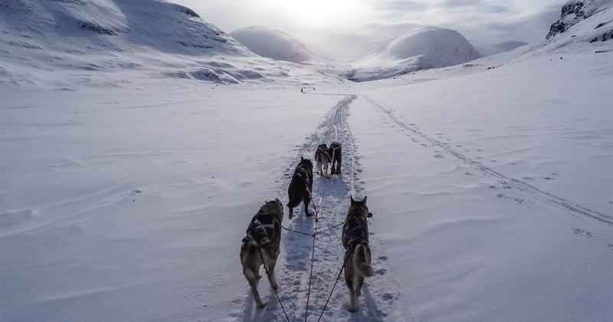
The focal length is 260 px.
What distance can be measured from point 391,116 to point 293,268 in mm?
12967

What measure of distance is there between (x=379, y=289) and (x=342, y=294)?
0.48 metres

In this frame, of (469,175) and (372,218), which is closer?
(372,218)

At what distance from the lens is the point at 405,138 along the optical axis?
1009 cm

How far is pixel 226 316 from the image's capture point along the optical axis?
117 inches

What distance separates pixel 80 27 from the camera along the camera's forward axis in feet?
262

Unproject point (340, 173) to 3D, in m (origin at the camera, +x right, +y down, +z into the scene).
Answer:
(0.93, 0.35, 7.08)

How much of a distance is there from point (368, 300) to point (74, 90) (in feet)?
145

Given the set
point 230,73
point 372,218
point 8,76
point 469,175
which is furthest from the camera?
point 230,73

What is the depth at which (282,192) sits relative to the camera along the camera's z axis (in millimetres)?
5980

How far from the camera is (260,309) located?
3.08 m

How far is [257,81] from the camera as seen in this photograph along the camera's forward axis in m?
65.2

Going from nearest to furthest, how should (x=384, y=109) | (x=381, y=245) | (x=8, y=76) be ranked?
(x=381, y=245)
(x=384, y=109)
(x=8, y=76)

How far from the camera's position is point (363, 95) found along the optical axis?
99.3 ft

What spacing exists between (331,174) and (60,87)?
42.7 meters

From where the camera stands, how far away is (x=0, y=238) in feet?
13.7

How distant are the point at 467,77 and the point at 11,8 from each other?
4624 inches

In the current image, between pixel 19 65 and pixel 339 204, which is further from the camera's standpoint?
pixel 19 65

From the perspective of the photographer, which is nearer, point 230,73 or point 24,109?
point 24,109

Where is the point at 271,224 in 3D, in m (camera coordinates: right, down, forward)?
(-0.48, 0.87, 3.54)

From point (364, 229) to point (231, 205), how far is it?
302cm

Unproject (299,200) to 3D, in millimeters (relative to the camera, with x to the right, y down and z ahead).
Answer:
(-140, 756, 4961)

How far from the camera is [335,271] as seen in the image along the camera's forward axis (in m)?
3.58
